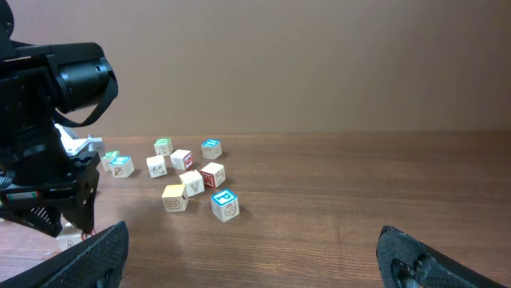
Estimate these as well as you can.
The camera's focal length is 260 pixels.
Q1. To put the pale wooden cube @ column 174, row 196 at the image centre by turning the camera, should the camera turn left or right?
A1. left

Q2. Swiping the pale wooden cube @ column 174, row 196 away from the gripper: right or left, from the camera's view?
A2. left

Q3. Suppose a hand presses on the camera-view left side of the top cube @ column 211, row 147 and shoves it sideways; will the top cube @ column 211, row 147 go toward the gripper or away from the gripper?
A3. toward the gripper

